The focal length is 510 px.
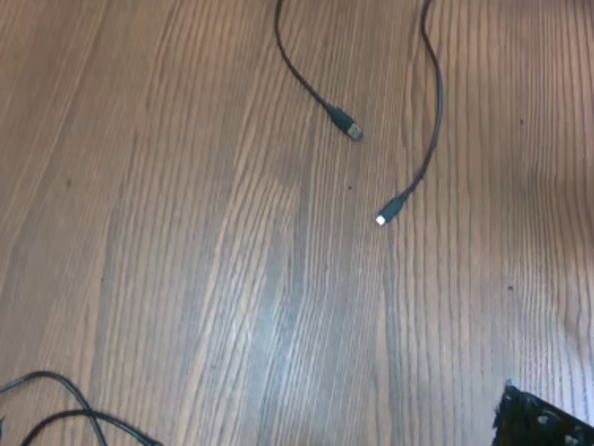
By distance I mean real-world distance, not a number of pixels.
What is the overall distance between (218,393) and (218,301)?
0.278 ft

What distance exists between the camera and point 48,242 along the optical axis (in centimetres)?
52.5

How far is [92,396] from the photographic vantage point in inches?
18.44

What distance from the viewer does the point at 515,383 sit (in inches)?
17.77

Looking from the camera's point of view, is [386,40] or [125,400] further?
[386,40]

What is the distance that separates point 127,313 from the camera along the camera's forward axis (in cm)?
49.3

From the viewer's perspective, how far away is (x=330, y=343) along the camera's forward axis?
0.471m

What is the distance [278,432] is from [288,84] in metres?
0.357

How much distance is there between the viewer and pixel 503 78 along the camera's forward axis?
55.2 cm

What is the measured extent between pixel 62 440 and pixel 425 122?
471mm

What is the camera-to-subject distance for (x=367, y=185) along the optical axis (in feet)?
1.710

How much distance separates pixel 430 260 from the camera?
0.492 m

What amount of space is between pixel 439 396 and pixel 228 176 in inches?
11.44

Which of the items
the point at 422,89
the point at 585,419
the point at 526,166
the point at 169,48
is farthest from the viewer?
the point at 169,48

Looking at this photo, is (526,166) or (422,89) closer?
(526,166)

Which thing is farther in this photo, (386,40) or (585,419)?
(386,40)

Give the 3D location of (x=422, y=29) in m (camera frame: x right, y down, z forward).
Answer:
(0.137, -0.213, 0.580)

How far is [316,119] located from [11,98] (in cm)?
36.8

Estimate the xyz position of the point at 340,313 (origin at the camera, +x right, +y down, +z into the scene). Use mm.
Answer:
(39, 84, 480)

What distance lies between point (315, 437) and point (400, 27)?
43.6 centimetres

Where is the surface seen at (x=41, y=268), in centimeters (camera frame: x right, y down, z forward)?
(-26.7, 4.7, 51.6)

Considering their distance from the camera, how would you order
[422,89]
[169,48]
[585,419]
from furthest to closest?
[169,48]
[422,89]
[585,419]

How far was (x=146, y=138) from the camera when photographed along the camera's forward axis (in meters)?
0.559
